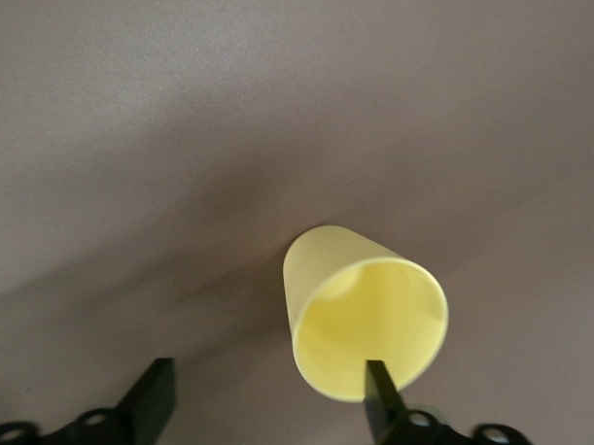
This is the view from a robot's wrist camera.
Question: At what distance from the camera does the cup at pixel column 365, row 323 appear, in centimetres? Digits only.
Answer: 23.4

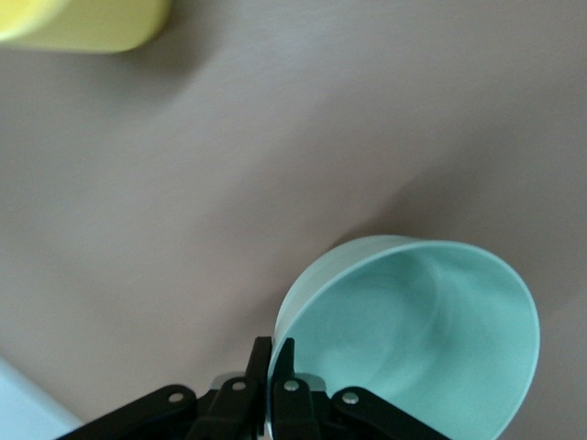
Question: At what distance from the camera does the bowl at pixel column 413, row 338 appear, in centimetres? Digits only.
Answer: 19.6

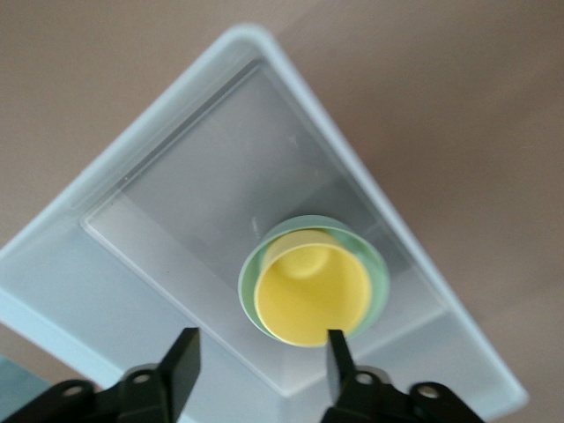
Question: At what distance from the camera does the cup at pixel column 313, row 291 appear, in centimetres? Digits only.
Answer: 29.9

